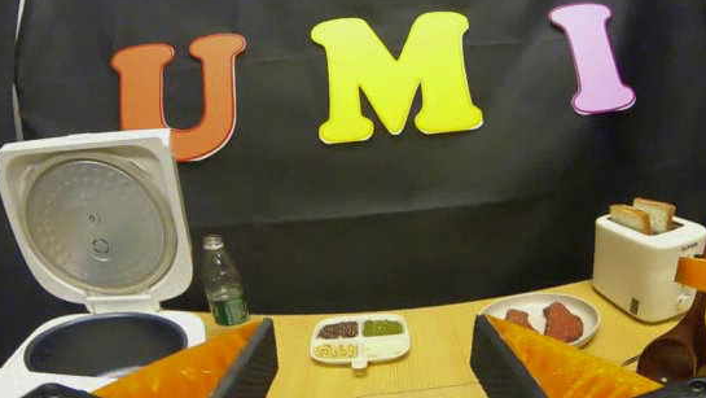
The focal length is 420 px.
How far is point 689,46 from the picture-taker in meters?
0.677

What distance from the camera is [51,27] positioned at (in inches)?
29.06

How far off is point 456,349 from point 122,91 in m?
0.881

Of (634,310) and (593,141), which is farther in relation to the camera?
(593,141)

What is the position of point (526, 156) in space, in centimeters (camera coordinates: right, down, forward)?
(36.6, -9.6, 81.5)

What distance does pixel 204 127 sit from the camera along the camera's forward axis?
82.2cm

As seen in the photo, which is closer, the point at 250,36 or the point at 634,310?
the point at 634,310

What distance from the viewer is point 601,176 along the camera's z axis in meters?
0.811

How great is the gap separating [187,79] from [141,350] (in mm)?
628

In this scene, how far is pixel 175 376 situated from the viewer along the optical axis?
105 millimetres

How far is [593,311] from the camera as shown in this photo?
0.566 m

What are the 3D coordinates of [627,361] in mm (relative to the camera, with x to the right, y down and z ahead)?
(363, 270, 437)

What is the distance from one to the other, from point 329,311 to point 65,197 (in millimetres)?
626

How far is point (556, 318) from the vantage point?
23.02 inches

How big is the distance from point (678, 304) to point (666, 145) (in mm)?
485

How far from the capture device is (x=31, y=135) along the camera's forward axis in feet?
2.527

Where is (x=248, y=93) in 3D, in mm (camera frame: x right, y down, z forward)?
(-222, -241, 816)

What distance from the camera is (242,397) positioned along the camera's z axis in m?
0.112

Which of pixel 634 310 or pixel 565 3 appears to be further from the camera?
pixel 565 3

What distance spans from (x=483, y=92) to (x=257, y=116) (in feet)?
1.562

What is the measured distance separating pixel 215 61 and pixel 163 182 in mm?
494
